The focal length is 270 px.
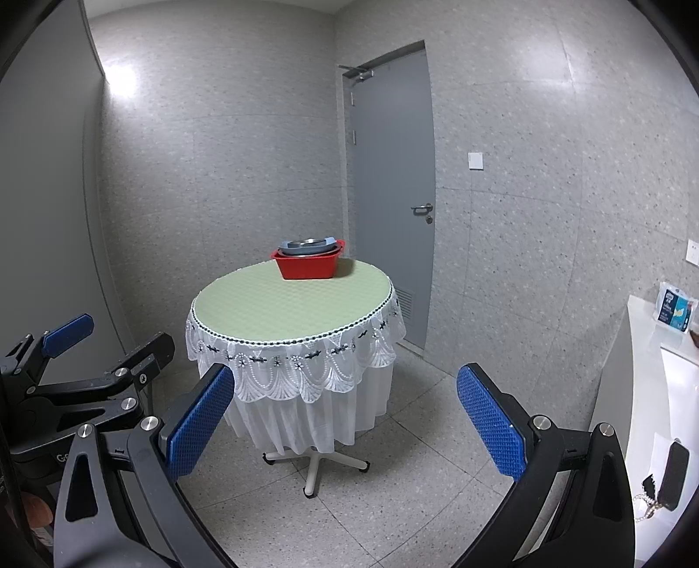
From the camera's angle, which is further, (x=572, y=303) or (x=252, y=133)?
(x=252, y=133)

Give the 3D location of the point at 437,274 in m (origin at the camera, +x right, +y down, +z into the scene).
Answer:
(0.495, -0.065, 1.568)

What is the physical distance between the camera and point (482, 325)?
4.491 ft

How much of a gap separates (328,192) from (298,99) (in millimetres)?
808

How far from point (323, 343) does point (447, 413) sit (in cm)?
114.8

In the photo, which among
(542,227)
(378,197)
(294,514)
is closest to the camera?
(294,514)

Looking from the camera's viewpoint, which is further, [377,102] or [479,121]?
[377,102]

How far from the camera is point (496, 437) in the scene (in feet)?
0.262

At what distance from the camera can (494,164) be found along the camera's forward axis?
106.9cm

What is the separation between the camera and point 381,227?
197.1cm

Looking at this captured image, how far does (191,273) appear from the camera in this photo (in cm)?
158.4

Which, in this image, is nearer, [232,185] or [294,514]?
[294,514]

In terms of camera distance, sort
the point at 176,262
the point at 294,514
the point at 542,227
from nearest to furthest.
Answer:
the point at 294,514 < the point at 542,227 < the point at 176,262

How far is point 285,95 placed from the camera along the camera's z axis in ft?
5.225

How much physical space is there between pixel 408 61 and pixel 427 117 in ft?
1.464

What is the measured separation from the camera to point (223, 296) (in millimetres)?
734

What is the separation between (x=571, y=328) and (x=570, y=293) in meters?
0.165

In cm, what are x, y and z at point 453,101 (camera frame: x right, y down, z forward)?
(51.9, -96.5, 111.6)

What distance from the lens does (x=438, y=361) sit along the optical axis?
1713mm

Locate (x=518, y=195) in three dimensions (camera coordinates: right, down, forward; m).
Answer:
(0.747, -0.409, 1.022)

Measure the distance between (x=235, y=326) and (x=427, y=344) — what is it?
56.79 inches

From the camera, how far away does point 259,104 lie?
150.8 centimetres

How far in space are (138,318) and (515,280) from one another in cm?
226.6
